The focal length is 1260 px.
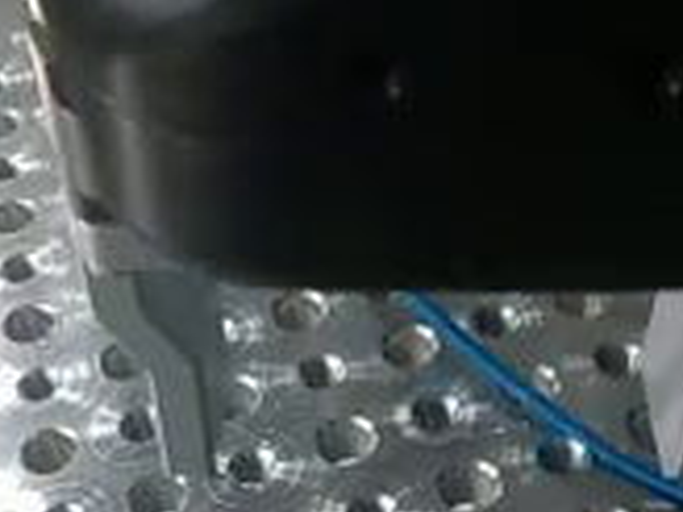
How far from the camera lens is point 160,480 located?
0.600ft

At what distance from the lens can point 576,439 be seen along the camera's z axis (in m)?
0.18

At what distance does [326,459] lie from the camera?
0.18m

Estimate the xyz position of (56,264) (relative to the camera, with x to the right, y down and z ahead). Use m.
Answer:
(-0.049, 0.002, 0.220)

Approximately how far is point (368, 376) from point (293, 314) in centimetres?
1.9

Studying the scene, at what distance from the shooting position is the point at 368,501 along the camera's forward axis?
6.90 inches

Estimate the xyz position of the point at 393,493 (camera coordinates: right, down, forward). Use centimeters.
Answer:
(0.7, 3.3, 17.6)

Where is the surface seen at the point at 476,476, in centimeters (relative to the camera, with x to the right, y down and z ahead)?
(1.9, 3.1, 17.6)

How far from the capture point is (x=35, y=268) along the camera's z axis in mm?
220

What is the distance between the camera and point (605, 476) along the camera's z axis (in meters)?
0.17

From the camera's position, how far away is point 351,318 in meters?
0.20

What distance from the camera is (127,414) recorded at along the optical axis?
193mm

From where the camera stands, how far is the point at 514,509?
6.75 inches
